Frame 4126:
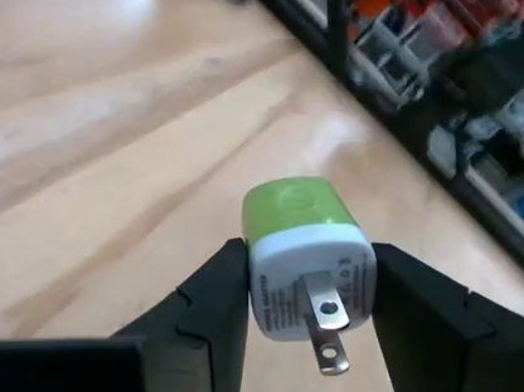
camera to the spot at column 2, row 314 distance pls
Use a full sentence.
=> The spot at column 2, row 314 sits 0.152 m from the camera.
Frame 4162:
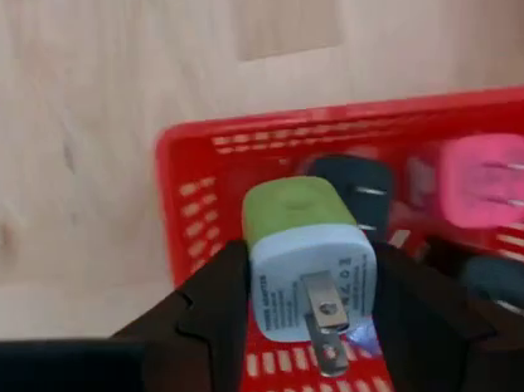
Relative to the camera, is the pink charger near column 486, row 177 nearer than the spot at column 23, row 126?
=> yep
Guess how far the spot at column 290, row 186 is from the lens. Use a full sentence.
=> From where the picture was taken, the spot at column 290, row 186 is about 0.111 m away.
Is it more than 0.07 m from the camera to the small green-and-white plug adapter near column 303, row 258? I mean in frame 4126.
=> yep
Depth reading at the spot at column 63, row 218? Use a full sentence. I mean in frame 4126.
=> The spot at column 63, row 218 sits 0.189 m from the camera.
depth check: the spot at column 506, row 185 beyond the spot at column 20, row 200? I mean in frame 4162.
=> nope
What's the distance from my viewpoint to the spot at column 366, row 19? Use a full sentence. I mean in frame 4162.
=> The scene depth at the spot at column 366, row 19 is 0.175 m.
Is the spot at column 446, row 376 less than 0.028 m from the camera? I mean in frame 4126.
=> nope
